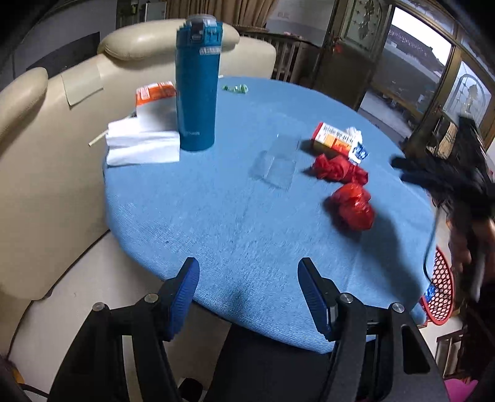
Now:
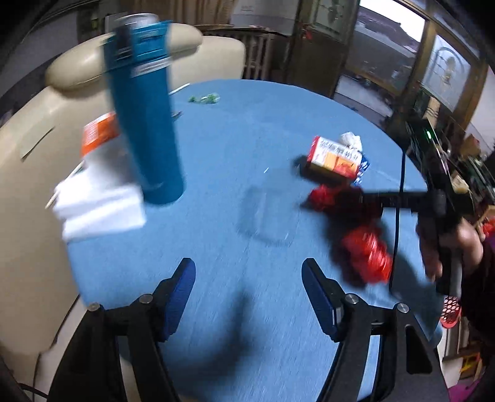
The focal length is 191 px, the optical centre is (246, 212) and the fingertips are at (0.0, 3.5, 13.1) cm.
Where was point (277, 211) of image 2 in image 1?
[282, 167]
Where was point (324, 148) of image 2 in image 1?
[326, 131]
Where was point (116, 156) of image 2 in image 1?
[163, 111]
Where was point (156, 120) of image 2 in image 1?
[206, 86]
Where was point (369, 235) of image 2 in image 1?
[356, 186]
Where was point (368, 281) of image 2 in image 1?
[354, 225]
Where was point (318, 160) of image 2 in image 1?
[320, 139]
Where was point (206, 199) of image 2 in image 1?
[227, 153]
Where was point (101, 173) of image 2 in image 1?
[149, 120]
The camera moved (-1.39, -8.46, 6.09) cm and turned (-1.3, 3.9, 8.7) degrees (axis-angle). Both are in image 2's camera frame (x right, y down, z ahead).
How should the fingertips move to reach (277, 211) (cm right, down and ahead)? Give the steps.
In image 1: (282, 167)
Lens distortion: small
Corrected for the turn = (282, 167) rotated by (1.3, -3.9, -8.7) degrees = (261, 159)
Disparity in y = 159 - 211 = -52 px
Pixels from centre = 159 - 212 = -53 px
Depth = (focal length · move down - pixels from centre · move ahead) / disparity = (191 · (-8.46) - (-53) · 6.09) / (-52) = (-1615.86 - (-322.77)) / (-52) = -1293.09 / (-52) = 24.9 cm
Right of the camera = (x - centre x) · depth / focal length = (277 - 246) · 24.9 / 191 = 4.0 cm
Down from the camera = (y - centre y) · depth / focal length = (211 - 212) · 24.9 / 191 = -0.1 cm
Offset = (right, down, depth) - fingertips = (4.0, -0.1, 24.9) - (0.0, 3.5, 13.1) = (4.0, -3.6, 11.8) cm
Between the fingers? no
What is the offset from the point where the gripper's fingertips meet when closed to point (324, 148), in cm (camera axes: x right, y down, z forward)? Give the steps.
In image 1: (326, 131)
Lens distortion: too large to triangulate
Depth by eye ≈ 26.1 cm
Right of the camera ≈ 11.9 cm
Down from the camera ≈ -9.6 cm
Offset = (right, down, depth) - fingertips = (11.9, -9.6, 26.1) - (0.0, 3.5, 13.1) = (11.9, -13.1, 13.0) cm
Between the fingers? no
